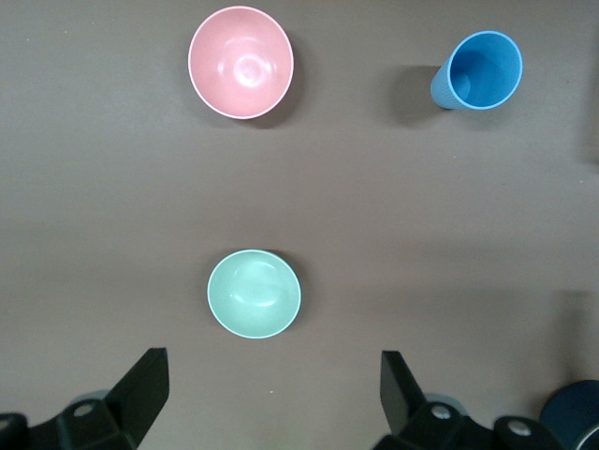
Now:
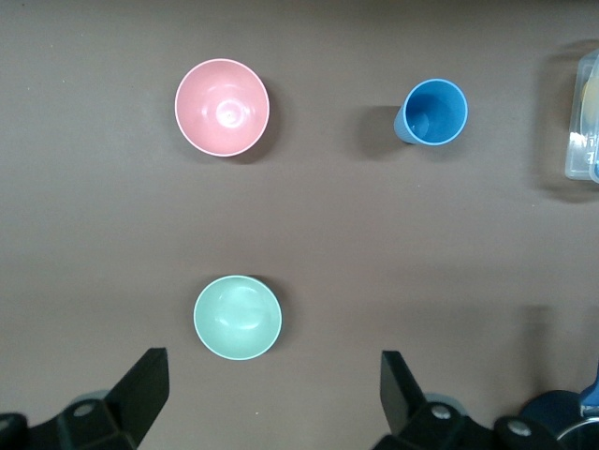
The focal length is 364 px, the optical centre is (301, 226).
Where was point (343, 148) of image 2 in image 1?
[373, 113]
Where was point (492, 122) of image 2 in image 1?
[542, 86]
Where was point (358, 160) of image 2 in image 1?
[389, 127]
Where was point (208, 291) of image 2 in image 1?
[222, 265]
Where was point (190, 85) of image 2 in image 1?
[205, 37]
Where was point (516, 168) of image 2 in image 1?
[565, 139]
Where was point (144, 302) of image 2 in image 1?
[155, 275]
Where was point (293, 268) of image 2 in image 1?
[314, 243]
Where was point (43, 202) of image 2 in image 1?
[47, 167]
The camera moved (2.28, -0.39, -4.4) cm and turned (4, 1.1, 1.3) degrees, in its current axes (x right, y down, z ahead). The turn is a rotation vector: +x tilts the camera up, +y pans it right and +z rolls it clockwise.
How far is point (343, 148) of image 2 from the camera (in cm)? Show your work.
Same point in image 1: (373, 113)
Lens distortion: small
Corrected for the turn = (373, 113) rotated by (-4, -1.1, -1.3) degrees = (362, 139)
Disparity in x = 362 - 343 = 19 px
Pixels from centre = 362 - 301 = 61 px
Depth = (focal length × move right - pixels from centre × move ahead) / disparity = (364 × 2.28 - 61 × (-4.4)) / 19 = (829.92 - (-268.4)) / 19 = 1098.32 / 19 = 57.8 cm
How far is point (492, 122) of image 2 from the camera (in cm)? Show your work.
Same point in image 1: (542, 86)
Lens distortion: small
Corrected for the turn = (542, 86) rotated by (-4, -1.1, -1.3) degrees = (524, 111)
Disparity in x = 524 - 492 = 32 px
Pixels from centre = 524 - 301 = 223 px
Depth = (focal length × move right - pixels from centre × move ahead) / disparity = (364 × 2.28 - 223 × (-4.4)) / 32 = (829.92 - (-981.2)) / 32 = 1811.12 / 32 = 56.6 cm
